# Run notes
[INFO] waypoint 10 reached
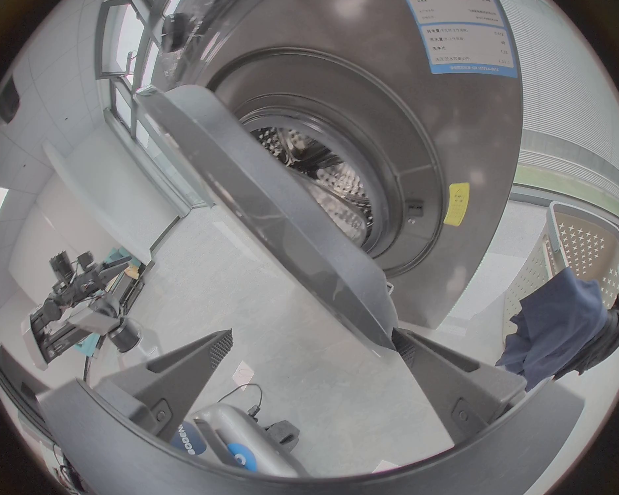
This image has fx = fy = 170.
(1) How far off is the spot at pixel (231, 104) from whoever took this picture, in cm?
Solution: 17.3 cm
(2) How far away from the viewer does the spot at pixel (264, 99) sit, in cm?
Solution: 15.2 cm
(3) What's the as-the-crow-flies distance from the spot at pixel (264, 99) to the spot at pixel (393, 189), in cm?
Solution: 17.9 cm
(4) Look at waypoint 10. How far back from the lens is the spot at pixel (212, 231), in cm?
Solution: 167.5 cm
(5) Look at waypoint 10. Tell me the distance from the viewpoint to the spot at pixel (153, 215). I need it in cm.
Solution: 206.5 cm
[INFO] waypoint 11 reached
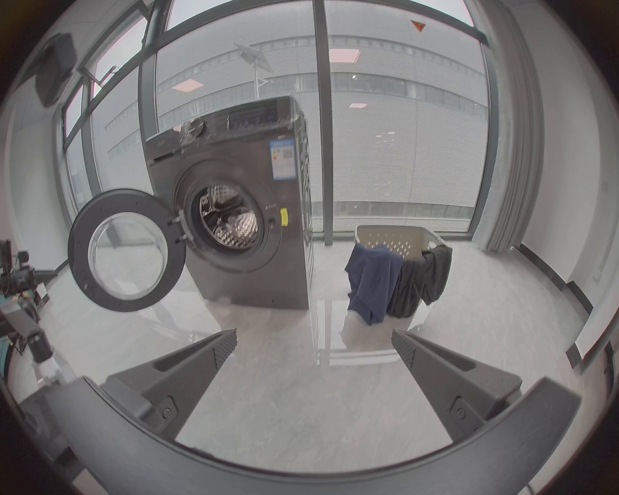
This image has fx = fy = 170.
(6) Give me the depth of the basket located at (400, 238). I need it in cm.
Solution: 77.5 cm
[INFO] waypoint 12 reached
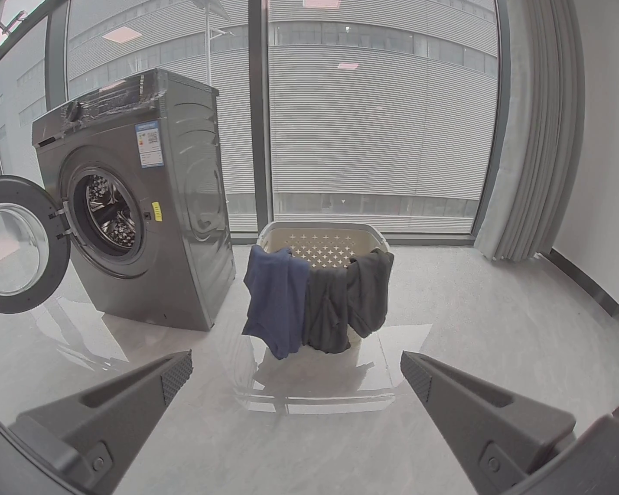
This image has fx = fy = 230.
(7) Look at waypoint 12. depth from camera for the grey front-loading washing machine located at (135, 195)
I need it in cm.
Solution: 50.1 cm
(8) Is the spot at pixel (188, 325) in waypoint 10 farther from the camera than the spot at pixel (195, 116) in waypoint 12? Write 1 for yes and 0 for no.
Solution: 1
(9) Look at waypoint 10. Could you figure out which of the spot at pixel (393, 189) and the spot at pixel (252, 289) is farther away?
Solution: the spot at pixel (252, 289)
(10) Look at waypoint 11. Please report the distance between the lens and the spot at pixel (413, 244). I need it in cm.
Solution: 77.4 cm
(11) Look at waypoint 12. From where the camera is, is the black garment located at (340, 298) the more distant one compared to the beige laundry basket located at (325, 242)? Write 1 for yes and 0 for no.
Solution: 0
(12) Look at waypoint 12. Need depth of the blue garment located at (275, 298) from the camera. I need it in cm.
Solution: 56.7 cm
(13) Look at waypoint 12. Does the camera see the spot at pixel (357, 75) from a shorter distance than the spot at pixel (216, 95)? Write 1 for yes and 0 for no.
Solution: 0
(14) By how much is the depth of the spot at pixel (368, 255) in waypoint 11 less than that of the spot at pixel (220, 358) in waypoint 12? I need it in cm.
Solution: 11.5 cm
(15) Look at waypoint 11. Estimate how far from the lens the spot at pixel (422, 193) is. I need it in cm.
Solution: 119.0 cm
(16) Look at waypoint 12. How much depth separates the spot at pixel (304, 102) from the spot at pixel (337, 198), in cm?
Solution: 26.8 cm
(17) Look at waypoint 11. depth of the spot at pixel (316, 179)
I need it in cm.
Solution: 113.3 cm
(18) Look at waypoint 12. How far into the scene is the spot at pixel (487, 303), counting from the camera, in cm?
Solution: 91.6 cm
